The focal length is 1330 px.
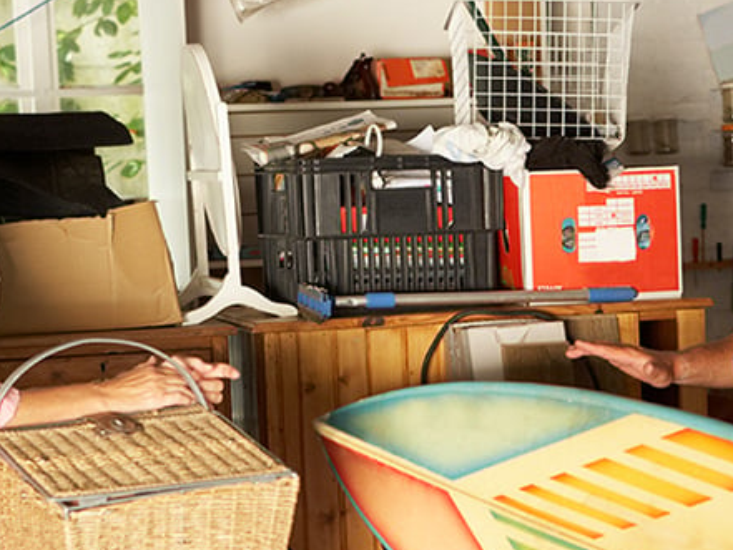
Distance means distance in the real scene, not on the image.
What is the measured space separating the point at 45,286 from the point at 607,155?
1401 mm

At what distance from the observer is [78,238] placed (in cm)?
304

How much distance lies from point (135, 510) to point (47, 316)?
1583mm

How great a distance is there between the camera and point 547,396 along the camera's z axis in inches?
95.1

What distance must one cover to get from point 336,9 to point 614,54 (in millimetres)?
1277

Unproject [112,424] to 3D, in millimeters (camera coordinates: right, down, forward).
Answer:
(-341, 201, 1783)

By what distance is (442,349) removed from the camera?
121 inches

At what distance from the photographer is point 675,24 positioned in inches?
184

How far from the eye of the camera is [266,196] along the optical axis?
3.41m

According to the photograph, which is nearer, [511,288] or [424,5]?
[511,288]

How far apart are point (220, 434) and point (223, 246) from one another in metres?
1.59

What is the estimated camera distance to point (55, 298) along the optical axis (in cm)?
303

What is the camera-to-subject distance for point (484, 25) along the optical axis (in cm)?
325

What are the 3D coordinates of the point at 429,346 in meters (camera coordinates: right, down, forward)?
(0.15, 0.17, 3.09)

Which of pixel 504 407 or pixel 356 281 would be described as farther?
pixel 356 281

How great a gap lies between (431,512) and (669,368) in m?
0.54

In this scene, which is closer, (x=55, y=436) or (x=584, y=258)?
(x=55, y=436)

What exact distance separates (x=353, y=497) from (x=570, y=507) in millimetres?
584

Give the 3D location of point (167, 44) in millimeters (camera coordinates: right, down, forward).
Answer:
(-625, -724, 4155)

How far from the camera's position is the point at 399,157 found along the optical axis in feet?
10.3

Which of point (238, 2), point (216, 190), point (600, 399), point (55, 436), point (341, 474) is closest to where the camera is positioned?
point (55, 436)

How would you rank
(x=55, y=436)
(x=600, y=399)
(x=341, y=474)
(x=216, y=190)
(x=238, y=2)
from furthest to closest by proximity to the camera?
1. (x=238, y=2)
2. (x=216, y=190)
3. (x=341, y=474)
4. (x=600, y=399)
5. (x=55, y=436)

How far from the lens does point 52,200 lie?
120 inches
